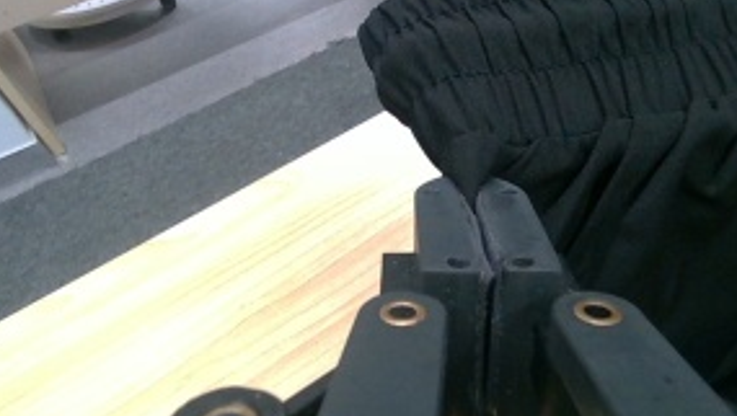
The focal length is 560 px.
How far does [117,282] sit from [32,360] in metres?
0.062

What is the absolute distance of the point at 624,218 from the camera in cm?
15.8

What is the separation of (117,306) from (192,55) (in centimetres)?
134.6

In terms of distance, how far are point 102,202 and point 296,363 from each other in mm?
1088

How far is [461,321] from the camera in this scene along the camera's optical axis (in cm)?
8.3

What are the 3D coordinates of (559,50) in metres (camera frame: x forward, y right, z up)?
(0.163, 0.057, 0.047)

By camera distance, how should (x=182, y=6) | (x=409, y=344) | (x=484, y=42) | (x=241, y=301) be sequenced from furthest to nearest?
(x=182, y=6) → (x=241, y=301) → (x=484, y=42) → (x=409, y=344)

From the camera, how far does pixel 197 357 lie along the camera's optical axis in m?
0.329

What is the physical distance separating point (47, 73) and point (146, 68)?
0.962ft

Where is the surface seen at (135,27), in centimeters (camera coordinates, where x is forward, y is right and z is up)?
(170.7, -69.7, 54.6)

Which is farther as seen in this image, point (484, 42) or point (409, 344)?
point (484, 42)

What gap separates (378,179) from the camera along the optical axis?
0.397 metres

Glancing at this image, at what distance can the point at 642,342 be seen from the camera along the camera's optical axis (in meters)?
0.064

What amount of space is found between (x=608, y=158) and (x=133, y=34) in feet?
5.833

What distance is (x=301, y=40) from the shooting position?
1553 millimetres

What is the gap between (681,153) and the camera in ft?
0.498

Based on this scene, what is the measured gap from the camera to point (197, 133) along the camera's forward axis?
53.51 inches

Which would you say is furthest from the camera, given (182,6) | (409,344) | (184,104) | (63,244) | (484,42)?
(182,6)

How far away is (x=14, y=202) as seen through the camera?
129.6 cm

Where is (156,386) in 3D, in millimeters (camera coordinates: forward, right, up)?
(322, -118, -99)

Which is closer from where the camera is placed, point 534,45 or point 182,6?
point 534,45

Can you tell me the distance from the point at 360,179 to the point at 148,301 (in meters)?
0.158

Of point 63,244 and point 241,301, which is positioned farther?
point 63,244
